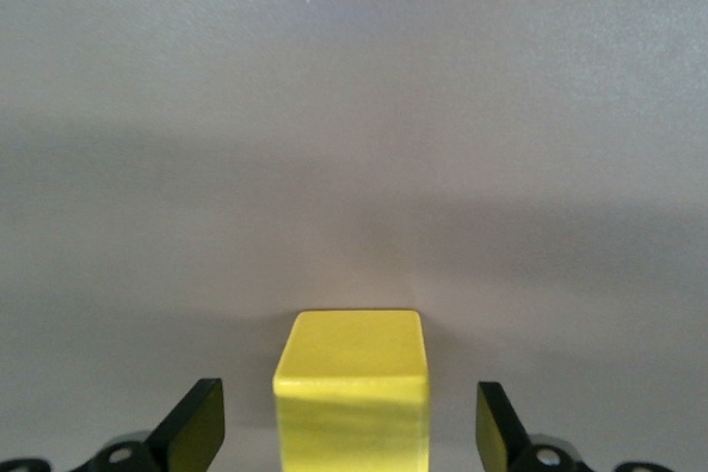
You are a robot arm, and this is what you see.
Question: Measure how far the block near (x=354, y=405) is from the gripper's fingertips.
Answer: 1.1 centimeters.

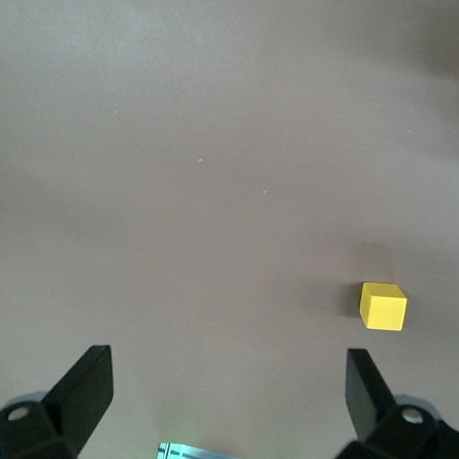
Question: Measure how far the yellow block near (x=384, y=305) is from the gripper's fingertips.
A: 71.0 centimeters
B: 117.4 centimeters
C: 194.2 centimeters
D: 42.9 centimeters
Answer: D

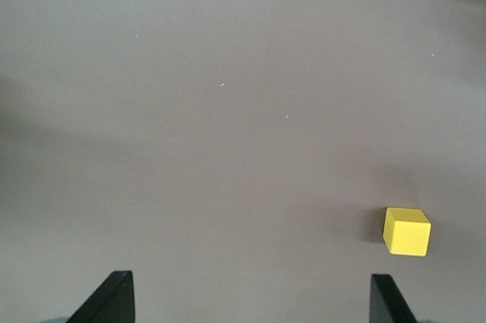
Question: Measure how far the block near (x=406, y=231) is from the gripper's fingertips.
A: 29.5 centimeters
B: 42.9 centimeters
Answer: B

